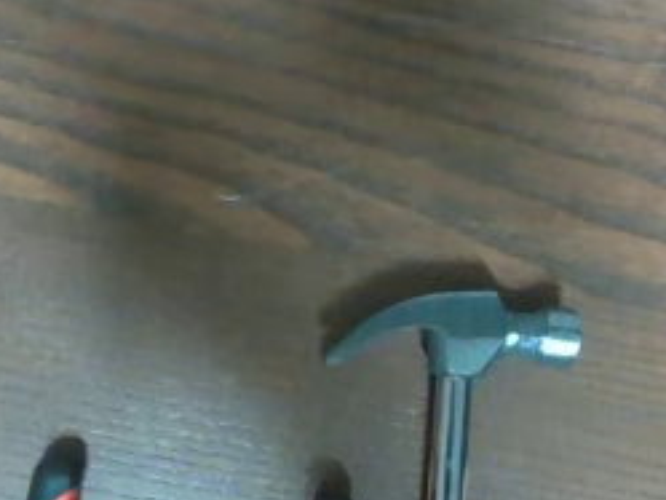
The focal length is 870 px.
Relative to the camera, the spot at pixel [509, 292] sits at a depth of 242 mm.
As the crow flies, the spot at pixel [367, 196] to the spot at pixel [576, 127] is 64 mm.
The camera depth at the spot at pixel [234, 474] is 228 mm.
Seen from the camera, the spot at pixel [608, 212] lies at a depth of 247 mm.
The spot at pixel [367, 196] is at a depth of 241 mm.
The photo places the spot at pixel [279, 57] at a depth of 243 mm.
